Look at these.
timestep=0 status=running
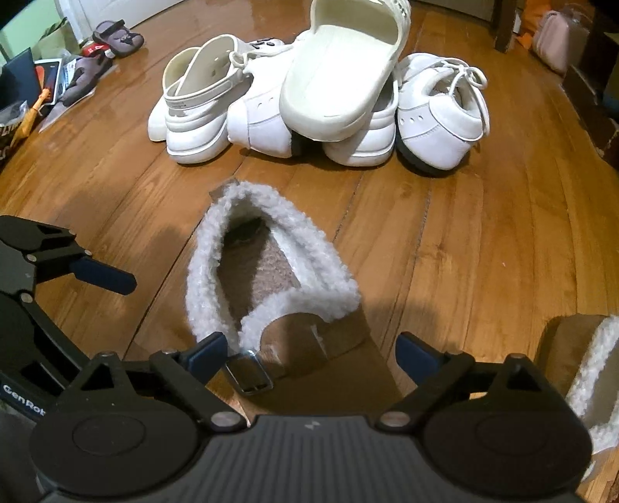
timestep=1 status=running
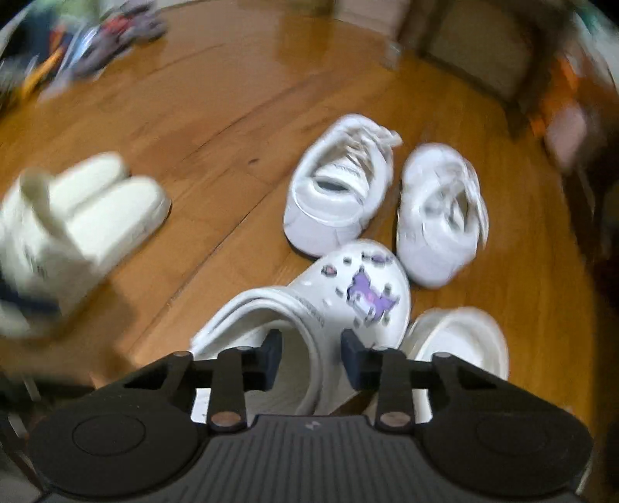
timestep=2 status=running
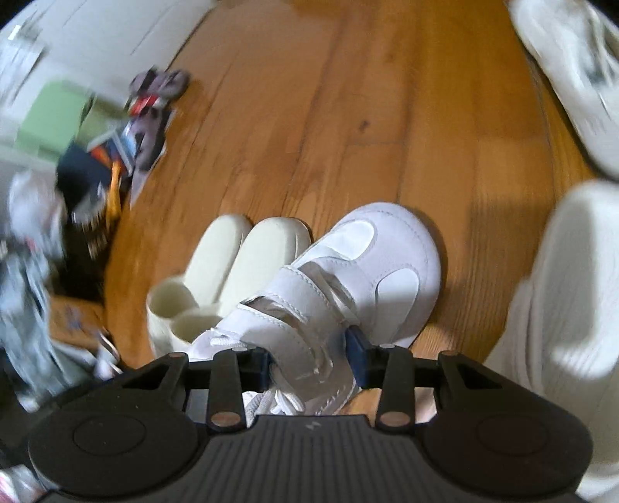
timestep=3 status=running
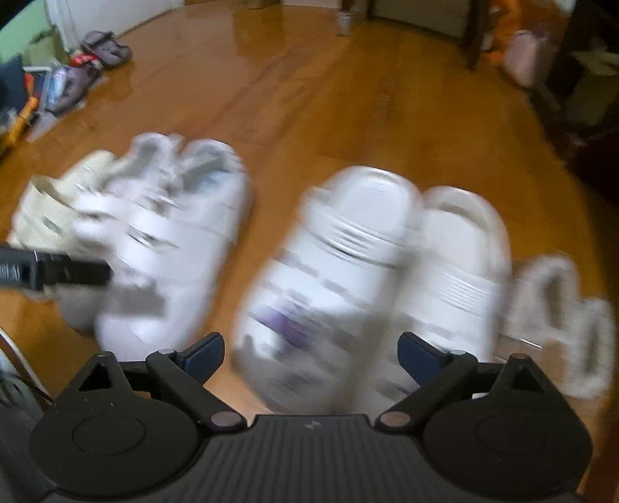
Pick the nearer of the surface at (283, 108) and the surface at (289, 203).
the surface at (289, 203)

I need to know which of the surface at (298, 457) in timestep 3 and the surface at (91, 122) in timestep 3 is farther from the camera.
the surface at (91, 122) in timestep 3

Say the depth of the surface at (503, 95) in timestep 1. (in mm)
843 millimetres

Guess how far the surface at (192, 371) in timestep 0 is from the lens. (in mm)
92 millimetres

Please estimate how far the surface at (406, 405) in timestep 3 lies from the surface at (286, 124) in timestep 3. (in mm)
451 millimetres

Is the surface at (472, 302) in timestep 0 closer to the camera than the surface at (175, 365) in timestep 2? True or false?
false

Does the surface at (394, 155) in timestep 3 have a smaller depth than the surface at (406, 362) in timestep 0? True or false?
false

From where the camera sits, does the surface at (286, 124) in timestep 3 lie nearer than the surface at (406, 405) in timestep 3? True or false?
false

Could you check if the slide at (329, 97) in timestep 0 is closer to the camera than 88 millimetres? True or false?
false

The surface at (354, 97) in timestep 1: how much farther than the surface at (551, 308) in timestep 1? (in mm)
212 millimetres

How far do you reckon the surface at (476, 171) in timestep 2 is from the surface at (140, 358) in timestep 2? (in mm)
699 millimetres

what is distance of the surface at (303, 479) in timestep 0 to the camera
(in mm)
40 millimetres

